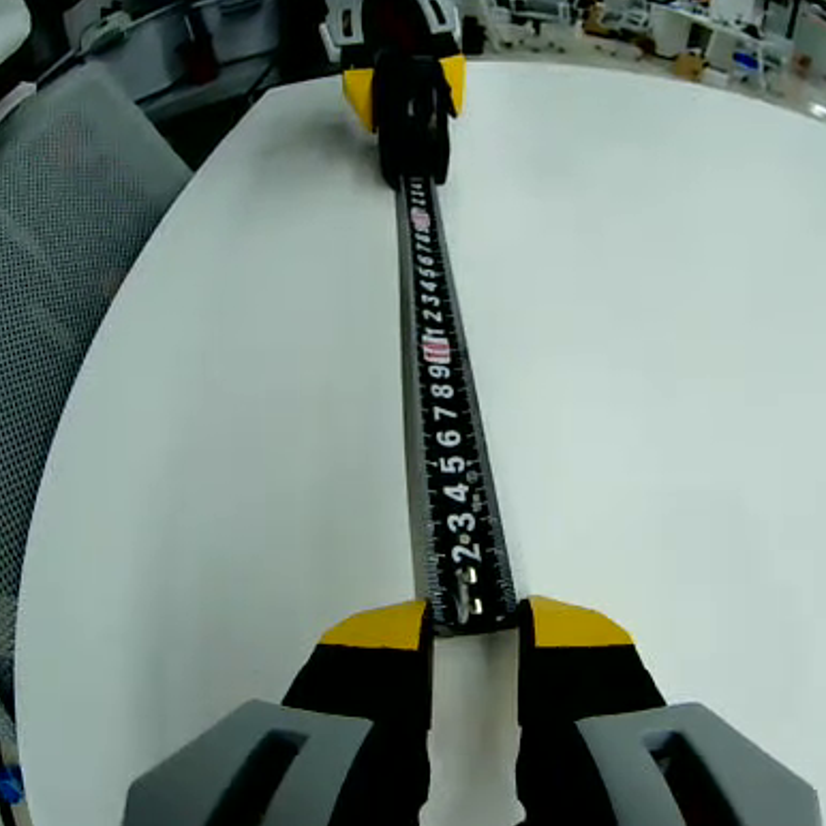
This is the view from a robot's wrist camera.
[request] For the tape measure, is its width over 1 centimeter? Return a boolean.
[reply] True
[request] What's the range from the camera to the tape measure? Use a full sentence.
[reply] The z-distance from the camera to the tape measure is 14.2 centimeters.
